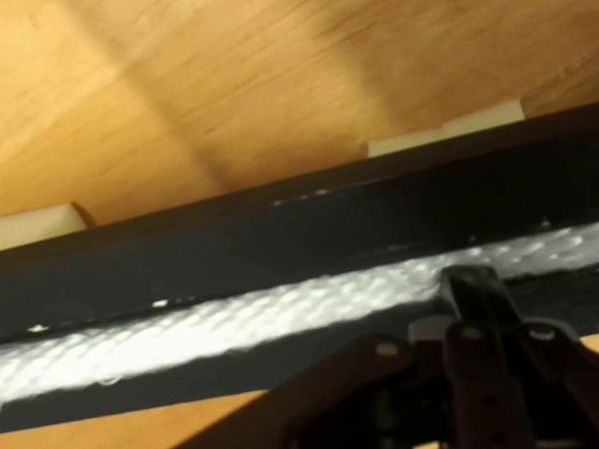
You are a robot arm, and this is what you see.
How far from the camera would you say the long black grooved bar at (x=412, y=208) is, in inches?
That's 6.1 inches.

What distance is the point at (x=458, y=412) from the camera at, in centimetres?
The camera is 9.1 centimetres from the point at (x=458, y=412).

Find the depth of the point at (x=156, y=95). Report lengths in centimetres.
21.6 centimetres.

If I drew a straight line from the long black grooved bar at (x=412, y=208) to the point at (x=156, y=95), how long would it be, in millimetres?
Just about 107 millimetres.

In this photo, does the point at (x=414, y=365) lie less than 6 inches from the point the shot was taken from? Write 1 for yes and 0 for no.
1

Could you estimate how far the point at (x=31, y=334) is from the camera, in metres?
About 0.202 metres from the camera.

